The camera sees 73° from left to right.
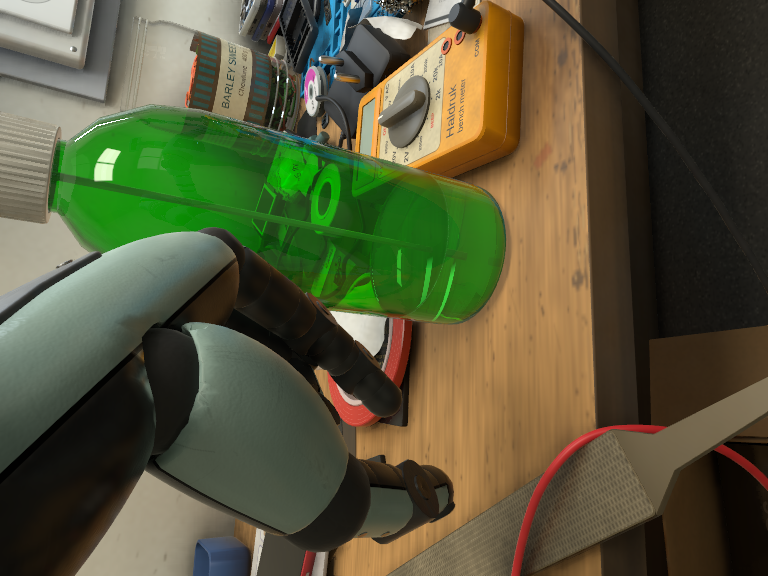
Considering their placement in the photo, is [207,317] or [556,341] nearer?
[207,317]

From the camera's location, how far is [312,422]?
3.35 inches

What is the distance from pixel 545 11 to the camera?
238 mm

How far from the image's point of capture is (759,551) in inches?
20.76

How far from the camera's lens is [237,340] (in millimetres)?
81

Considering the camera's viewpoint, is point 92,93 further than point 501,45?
Yes

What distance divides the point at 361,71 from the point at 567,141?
0.168 metres

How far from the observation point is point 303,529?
0.090 metres

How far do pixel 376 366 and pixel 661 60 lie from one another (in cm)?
114.3

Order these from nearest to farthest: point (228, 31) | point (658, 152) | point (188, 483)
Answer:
point (188, 483), point (228, 31), point (658, 152)

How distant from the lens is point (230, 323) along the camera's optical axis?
133 millimetres

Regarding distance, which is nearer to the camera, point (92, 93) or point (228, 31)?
point (92, 93)

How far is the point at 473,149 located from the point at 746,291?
820 millimetres

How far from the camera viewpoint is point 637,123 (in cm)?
103.2

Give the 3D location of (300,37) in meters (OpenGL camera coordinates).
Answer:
(-0.083, 0.249, -0.516)

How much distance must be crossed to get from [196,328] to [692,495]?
2.044 ft

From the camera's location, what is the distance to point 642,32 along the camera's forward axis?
1081mm

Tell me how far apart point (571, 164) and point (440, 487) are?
0.145 m

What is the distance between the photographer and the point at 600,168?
0.211 m

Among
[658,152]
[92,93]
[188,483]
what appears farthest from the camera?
[658,152]

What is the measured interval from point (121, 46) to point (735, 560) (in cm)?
85.8

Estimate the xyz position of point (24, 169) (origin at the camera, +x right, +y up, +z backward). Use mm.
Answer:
(-112, 37, -162)

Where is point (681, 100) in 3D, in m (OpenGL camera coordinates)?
(0.566, 0.356, -0.987)
